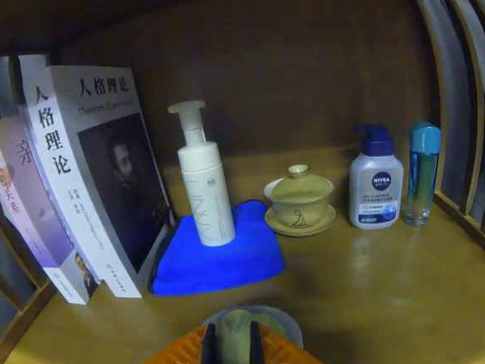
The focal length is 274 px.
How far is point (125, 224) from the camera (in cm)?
26.0
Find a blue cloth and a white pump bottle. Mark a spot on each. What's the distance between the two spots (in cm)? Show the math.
Blue cloth: at (219, 258), depth: about 26.6 cm
White pump bottle: at (205, 180), depth: about 26.7 cm
Gap across the image: about 9.0 cm
Depth gap = 26.7 - 26.6 = 0.1 cm
Total distance = sqrt(gap across the image^2 + depth gap^2) = sqrt(9.0^2 + 0.1^2) = 9.0 cm
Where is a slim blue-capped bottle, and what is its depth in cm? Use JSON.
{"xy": [423, 175], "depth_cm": 25.0}
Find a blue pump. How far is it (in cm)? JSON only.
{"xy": [375, 180], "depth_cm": 26.1}
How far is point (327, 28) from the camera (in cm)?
24.3
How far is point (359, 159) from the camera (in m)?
0.265
